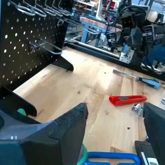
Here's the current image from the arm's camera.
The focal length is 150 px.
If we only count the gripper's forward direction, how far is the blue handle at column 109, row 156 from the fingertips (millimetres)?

100 millimetres or so.

